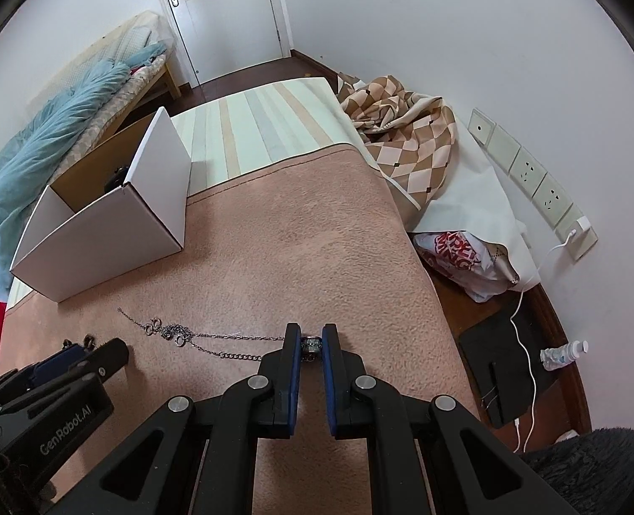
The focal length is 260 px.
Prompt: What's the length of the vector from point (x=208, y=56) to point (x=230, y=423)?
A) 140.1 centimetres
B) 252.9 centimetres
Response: B

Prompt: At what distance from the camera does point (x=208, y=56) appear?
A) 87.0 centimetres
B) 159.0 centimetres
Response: B

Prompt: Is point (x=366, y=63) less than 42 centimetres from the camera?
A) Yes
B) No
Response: B

